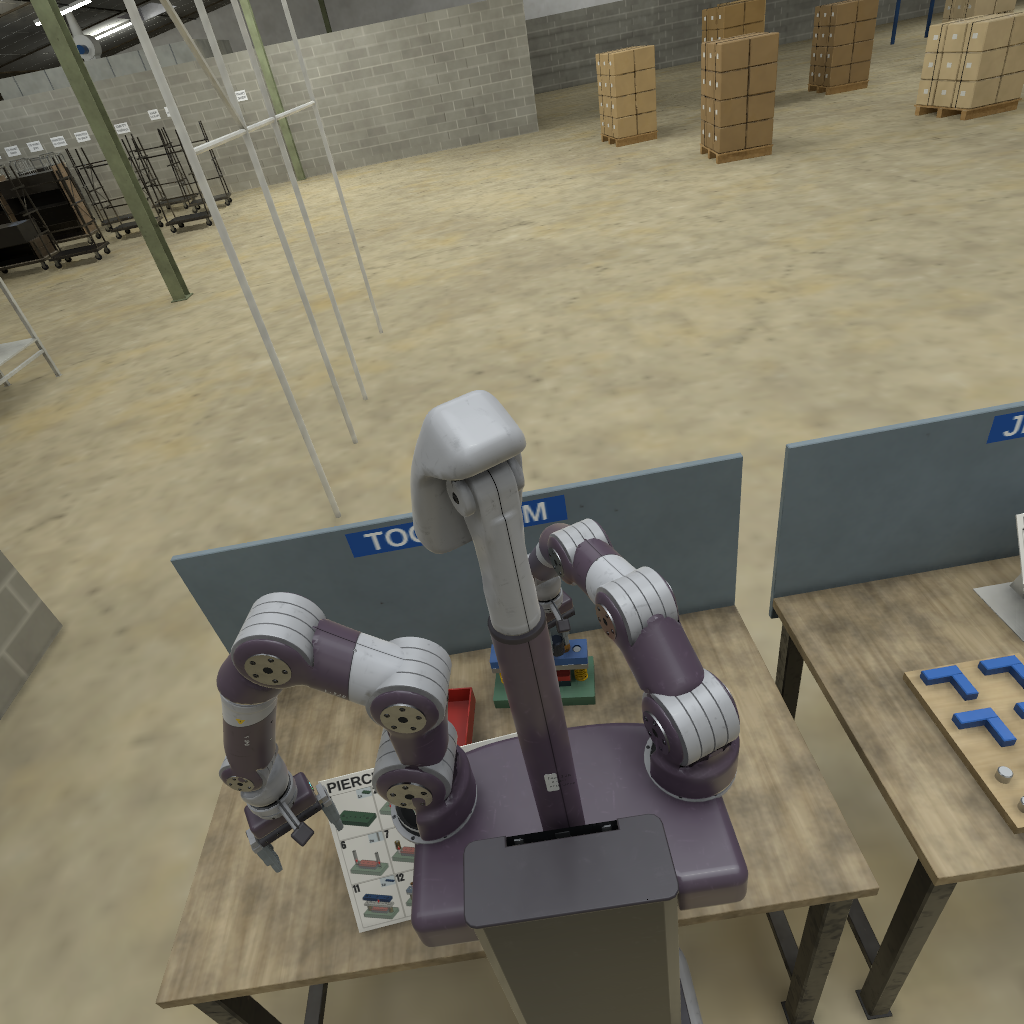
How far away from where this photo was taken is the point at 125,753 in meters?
2.639

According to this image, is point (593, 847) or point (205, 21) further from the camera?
point (205, 21)

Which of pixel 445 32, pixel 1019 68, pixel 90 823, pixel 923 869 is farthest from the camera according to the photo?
pixel 445 32

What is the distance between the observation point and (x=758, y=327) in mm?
4907

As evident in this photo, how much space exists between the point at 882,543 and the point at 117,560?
3.914 meters

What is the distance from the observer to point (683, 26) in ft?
81.819

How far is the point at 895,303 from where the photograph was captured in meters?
4.849

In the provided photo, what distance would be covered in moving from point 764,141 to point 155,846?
11.086m

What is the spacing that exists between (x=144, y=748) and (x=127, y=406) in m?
4.124

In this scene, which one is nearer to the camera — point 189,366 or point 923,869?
point 923,869

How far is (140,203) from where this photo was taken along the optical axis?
781.3 cm

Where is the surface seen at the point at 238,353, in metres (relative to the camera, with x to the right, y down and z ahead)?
(-2.717, -1.575, 6.412)

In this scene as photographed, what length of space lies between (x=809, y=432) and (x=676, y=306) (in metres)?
2.271

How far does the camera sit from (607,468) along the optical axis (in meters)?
3.719

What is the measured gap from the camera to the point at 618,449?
3.861m

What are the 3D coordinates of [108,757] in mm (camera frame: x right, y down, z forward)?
(-1648, 1003, 2637)

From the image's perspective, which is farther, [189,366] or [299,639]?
[189,366]

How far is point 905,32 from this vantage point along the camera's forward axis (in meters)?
21.246

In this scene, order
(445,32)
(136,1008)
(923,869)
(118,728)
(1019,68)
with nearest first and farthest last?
(923,869) < (136,1008) < (118,728) < (1019,68) < (445,32)

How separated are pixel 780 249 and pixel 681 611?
576.4cm

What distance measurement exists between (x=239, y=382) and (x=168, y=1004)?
535.9cm

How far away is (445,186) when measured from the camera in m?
12.152

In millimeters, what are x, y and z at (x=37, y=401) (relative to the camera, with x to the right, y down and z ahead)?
(-4597, -1071, 6253)
